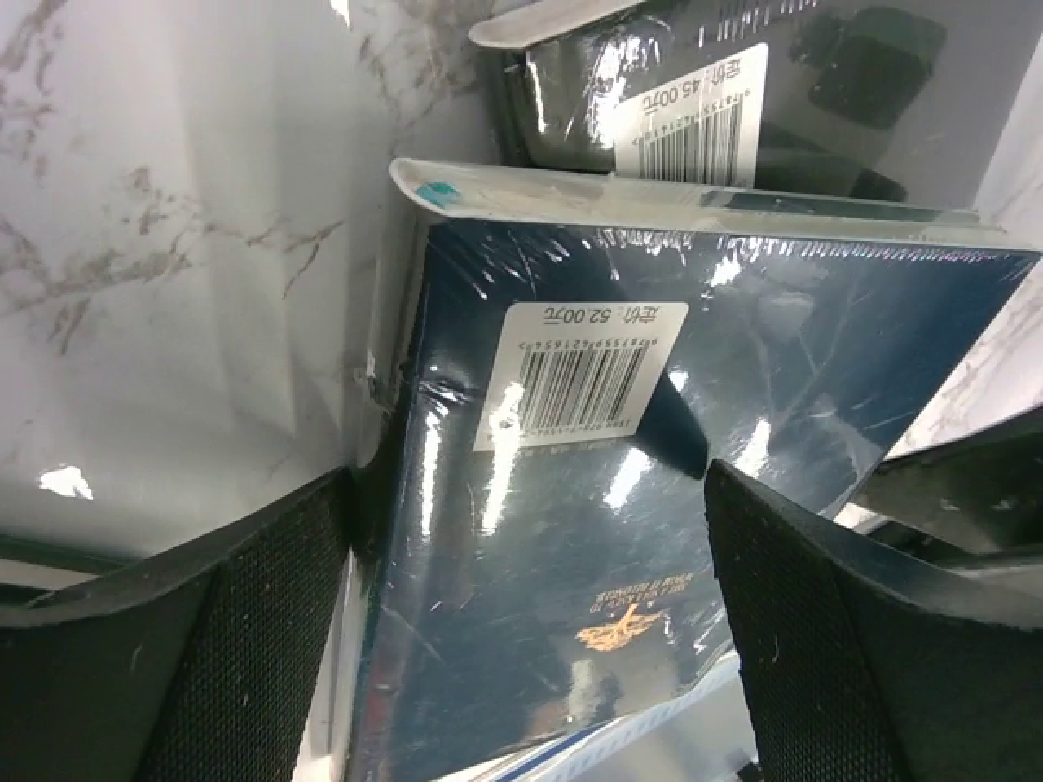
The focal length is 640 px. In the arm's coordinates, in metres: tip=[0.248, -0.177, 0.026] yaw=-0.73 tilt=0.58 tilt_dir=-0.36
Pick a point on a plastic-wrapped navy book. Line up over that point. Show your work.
Plastic-wrapped navy book: pixel (595, 334)
Spot straight below the gripper: (524, 473)
Gap right in the image ≈ 0.004 m
Gap up in the image ≈ 0.048 m
Image right, in the arm's axes = (cos(yaw), sin(yaw)) = (cos(-0.73), sin(-0.73)) = (0.745, -0.667)
Image up, in the arm's axes = (-sin(yaw), cos(yaw)) = (0.667, 0.745)
Move = gap right · image right + gap up · image up = 0.004 · (0.745, -0.667) + 0.048 · (0.667, 0.745) = (0.035, 0.033) m
New position = tip + move = (0.248, -0.177) + (0.035, 0.033) = (0.283, -0.144) m
Distance to move = √(0.035² + 0.033²) = 0.048 m
Lined up to begin with (within 0.02 m)? 0.048 ≥ 0.02, so no
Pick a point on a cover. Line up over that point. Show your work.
Cover: pixel (859, 98)
Spot straight below the gripper: (524, 473)
Gap right in the image ≈ 0.088 m
Gap up in the image ≈ 0.072 m
Image right, in the arm's axes = (cos(yaw), sin(yaw)) = (cos(-0.73), sin(-0.73)) = (0.745, -0.667)
Image up, in the arm's axes = (-sin(yaw), cos(yaw)) = (0.667, 0.745)
Move = gap right · image right + gap up · image up = 0.088 · (0.745, -0.667) + 0.072 · (0.667, 0.745) = (0.114, -0.005) m
New position = tip + move = (0.248, -0.177) + (0.114, -0.005) = (0.362, -0.182) m
Distance to move = √(0.114² + (-0.005)²) = 0.114 m
Lined up to begin with (within 0.02 m)? 0.114 ≥ 0.02, so no
